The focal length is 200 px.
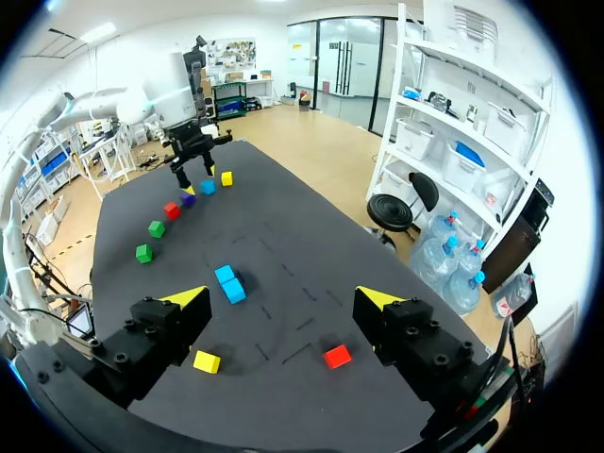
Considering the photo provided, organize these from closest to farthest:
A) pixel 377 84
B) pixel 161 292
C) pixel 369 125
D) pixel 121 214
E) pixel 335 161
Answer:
1. pixel 161 292
2. pixel 121 214
3. pixel 335 161
4. pixel 377 84
5. pixel 369 125

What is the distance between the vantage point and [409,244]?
133.0 centimetres

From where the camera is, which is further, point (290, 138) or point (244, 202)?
point (290, 138)

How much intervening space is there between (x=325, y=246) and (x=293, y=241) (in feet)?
0.23

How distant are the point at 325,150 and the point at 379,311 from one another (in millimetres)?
2526

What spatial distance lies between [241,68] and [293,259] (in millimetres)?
4278

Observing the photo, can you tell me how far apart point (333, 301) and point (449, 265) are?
881 millimetres

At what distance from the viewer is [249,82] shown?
3.36 metres

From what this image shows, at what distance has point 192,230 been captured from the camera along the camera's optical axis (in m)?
0.45

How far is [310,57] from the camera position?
296.4 centimetres

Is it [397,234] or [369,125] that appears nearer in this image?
[397,234]

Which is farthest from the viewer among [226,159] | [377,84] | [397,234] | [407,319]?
[377,84]

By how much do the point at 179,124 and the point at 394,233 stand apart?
1537mm

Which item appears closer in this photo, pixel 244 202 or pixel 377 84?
pixel 244 202

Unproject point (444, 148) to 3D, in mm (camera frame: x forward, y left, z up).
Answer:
(1168, -1239, 574)

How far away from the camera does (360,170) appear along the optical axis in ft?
6.84

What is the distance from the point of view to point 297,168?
2069 mm

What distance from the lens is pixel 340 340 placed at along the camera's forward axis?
28.3 cm

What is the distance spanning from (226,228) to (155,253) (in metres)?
0.19

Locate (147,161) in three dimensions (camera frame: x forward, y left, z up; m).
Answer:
(2.304, 2.086, 0.858)

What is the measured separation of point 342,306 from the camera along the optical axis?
329mm

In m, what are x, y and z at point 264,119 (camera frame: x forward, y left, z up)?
(3.271, 0.449, 1.823)

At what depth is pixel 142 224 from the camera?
0.46 meters
